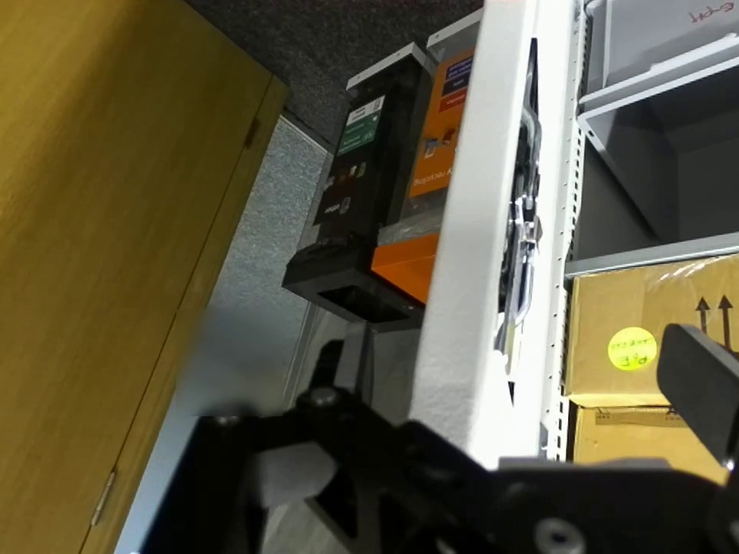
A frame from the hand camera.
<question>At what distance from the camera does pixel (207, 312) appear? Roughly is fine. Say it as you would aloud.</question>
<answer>Five feet.</answer>
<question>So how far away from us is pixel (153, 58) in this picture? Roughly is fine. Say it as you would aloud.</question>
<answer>Four feet.</answer>
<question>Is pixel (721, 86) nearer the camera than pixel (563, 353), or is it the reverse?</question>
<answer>Pixel (563, 353).</answer>
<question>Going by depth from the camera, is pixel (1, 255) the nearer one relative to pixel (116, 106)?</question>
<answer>Yes.</answer>
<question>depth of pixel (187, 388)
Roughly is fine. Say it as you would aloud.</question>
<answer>Five feet.</answer>
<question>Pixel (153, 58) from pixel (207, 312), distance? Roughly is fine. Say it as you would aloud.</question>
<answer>Two feet.</answer>
